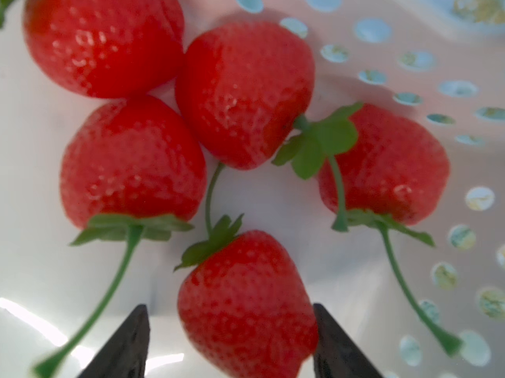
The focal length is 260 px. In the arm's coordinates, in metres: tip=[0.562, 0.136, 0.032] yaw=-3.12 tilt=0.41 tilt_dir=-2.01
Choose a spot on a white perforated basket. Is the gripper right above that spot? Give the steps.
White perforated basket: pixel (482, 111)
Going straight down, the gripper lands at: (223, 319)
Error right in the image ≈ 0.069 m
Error up in the image ≈ 0.069 m
Image right, in the arm's axes = (cos(yaw), sin(yaw)) = (cos(-3.12), sin(-3.12)) = (-1.000, -0.022)
Image up, in the arm's axes = (-sin(yaw), cos(yaw)) = (0.022, -1.000)
Move = error right × image right + error up × image up = 0.069 × (-1.000, -0.022) + 0.069 × (0.022, -1.000) = (-0.067, -0.071) m
New position = tip + move = (0.562, 0.136) + (-0.067, -0.071) = (0.495, 0.065) m
Distance to move = √((-0.067)² + (-0.071)²) = 0.098 m
Lined up (within 0.02 m)? 0.098 ≥ 0.02, so no
